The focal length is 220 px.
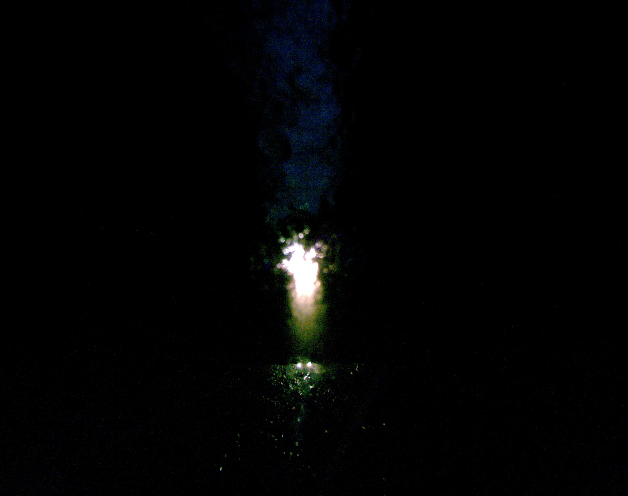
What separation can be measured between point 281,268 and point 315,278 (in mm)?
6382

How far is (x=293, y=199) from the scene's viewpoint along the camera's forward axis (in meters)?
17.9

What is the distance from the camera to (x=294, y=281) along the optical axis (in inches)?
455

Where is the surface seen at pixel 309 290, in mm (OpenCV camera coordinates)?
(-217, 1594, 8735)

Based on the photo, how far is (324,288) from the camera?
29.9 feet

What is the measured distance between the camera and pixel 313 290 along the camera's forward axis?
28.7ft

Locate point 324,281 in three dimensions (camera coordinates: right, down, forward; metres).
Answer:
(0.44, 1.55, 10.92)

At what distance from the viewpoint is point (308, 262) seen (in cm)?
2686

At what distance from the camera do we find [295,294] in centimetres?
829

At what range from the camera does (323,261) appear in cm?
2631

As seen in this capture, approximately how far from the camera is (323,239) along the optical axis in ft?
245

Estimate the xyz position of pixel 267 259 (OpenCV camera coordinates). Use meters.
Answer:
(-3.61, 0.74, 16.85)

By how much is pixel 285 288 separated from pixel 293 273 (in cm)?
567

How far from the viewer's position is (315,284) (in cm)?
1025
